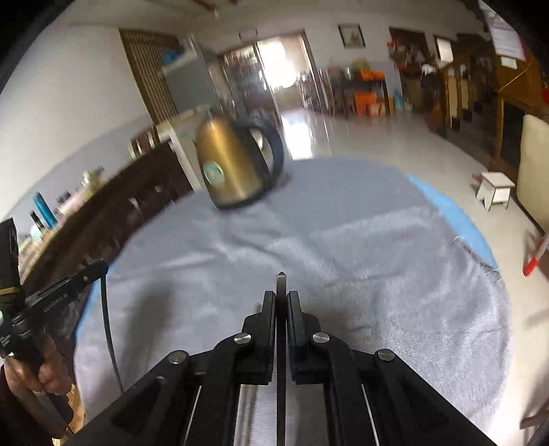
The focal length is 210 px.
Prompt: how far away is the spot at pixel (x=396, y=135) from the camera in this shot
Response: About 85.4 in.

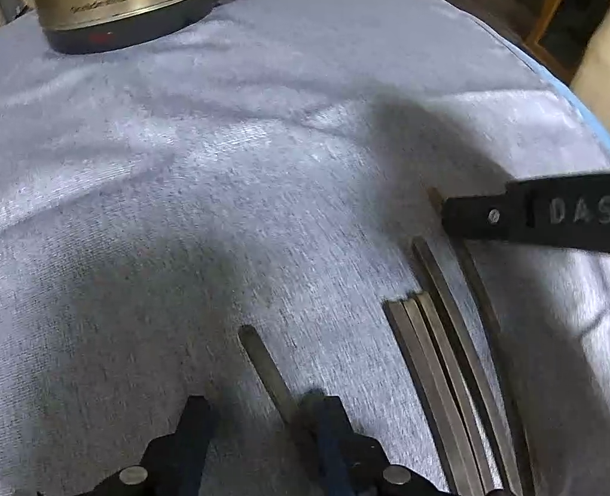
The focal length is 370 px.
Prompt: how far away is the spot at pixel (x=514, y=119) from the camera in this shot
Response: About 9.6 in.

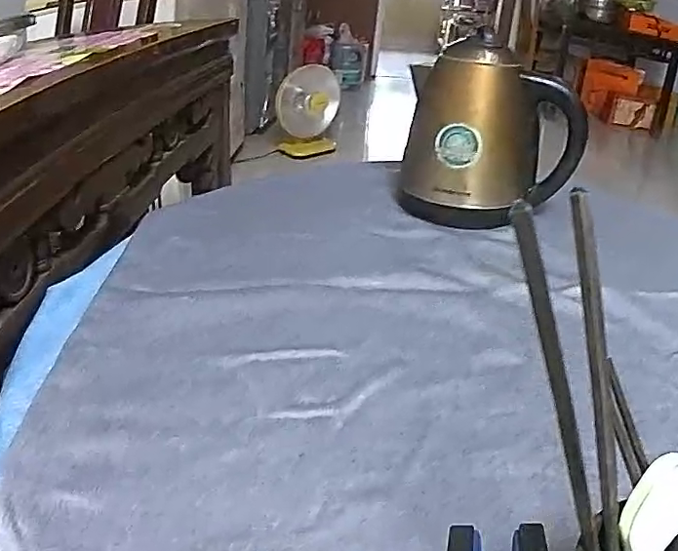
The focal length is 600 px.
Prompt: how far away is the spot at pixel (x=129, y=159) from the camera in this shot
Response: About 28.4 in.

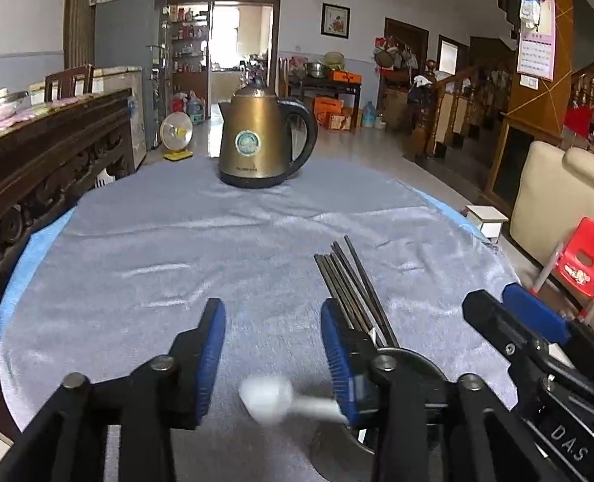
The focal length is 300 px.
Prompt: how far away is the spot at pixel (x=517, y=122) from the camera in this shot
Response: About 66.2 in.

